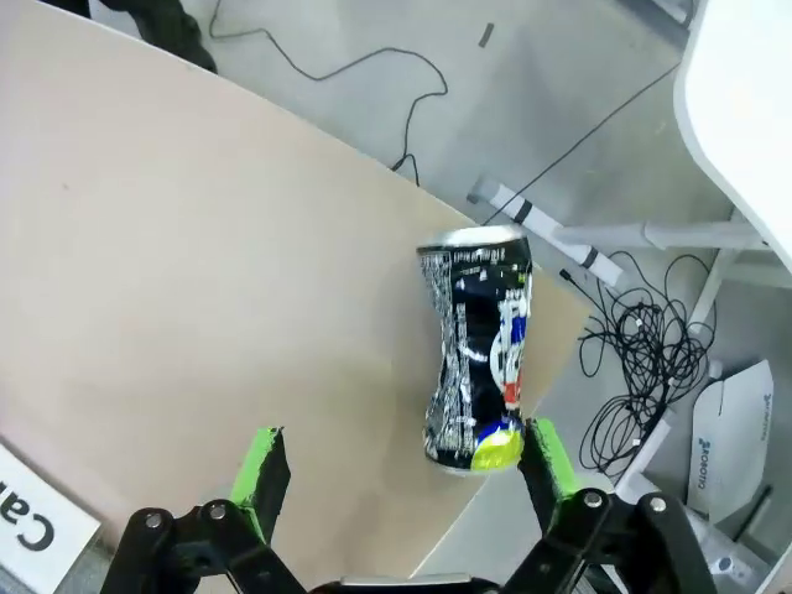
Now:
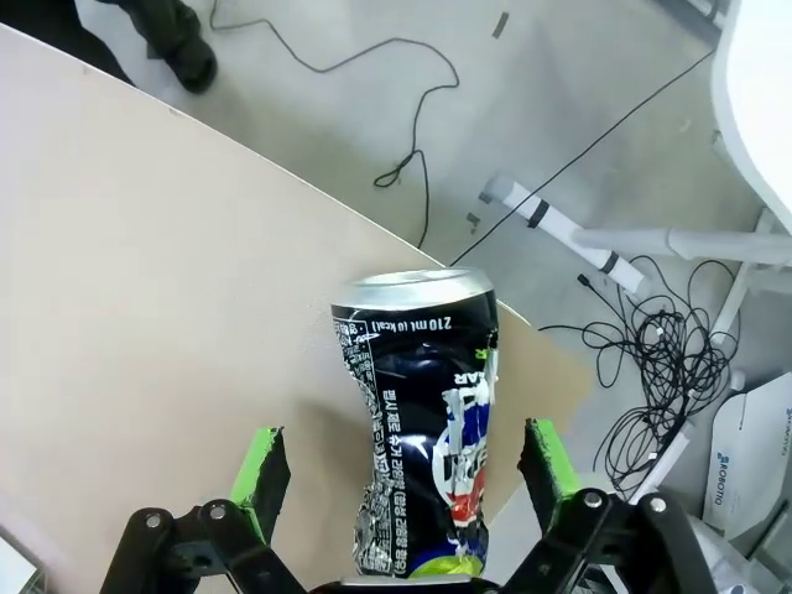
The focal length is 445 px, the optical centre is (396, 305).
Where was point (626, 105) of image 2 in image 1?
[604, 111]
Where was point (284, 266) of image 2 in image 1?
[365, 227]
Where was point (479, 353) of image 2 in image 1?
[520, 278]
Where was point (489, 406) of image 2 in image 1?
[526, 317]
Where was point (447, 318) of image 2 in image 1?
[503, 249]
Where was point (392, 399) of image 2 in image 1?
[462, 311]
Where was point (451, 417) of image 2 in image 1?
[502, 323]
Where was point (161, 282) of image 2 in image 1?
[262, 240]
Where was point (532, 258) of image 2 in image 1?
hidden
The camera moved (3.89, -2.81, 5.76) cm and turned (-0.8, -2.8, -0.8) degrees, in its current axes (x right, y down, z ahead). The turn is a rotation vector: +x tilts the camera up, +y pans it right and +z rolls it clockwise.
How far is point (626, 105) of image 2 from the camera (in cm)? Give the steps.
In image 1: (604, 111)
Lens distortion: too large to triangulate
Depth ≈ 101.6 cm
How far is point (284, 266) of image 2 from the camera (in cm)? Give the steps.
In image 1: (365, 227)
Lens distortion: small
Corrected for the turn = (365, 227) rotated by (0.8, 2.8, 0.8) degrees = (388, 220)
Disparity in x = 388 − 284 = 104 px
Pixels from centre = 388 − 396 = -8 px
Depth = (focal length × move right − pixels from centre × move ahead) ÷ disparity = (445 × 3.89 − (-8) × 5.76) ÷ 104 = (1731.05 − (-46.08)) ÷ 104 = 1777.13 ÷ 104 = 17.1 cm
